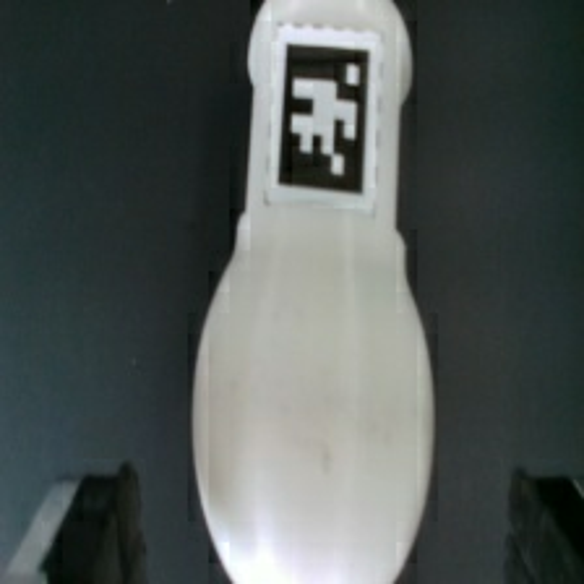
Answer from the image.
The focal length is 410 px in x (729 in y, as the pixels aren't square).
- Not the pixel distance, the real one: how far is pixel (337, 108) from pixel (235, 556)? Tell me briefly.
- It's about 6.0 cm.
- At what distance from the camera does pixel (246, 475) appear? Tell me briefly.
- About 8.4 cm.
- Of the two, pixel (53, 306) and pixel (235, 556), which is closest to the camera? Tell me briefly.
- Pixel (235, 556).
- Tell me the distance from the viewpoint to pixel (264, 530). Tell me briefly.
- It's roughly 8.3 cm from the lens.
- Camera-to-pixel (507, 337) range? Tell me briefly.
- Looks like 14.1 cm.
